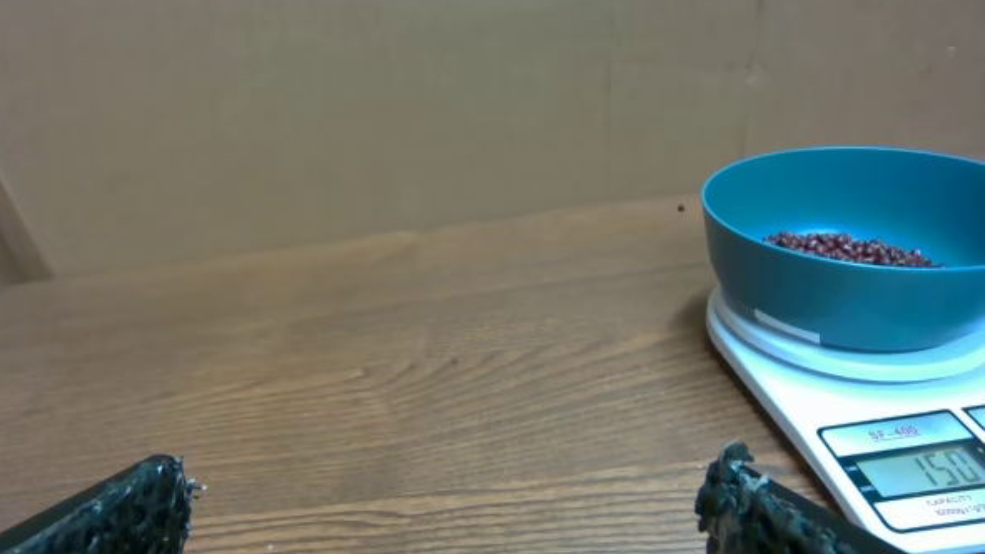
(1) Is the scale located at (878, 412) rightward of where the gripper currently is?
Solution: Yes
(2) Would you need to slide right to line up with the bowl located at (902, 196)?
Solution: Yes
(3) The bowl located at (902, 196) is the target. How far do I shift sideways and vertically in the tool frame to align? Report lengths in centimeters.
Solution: 29.0 cm right, then 2.4 cm down
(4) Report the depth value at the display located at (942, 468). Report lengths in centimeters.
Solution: 24.5 cm
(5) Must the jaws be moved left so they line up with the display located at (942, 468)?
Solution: No
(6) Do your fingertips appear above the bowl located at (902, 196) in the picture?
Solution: No
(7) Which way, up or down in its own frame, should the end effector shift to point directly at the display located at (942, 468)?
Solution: Down
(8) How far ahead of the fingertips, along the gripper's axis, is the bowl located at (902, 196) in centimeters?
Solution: 27.3 cm
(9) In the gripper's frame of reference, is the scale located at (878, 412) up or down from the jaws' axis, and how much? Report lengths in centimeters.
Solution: 10.1 cm down
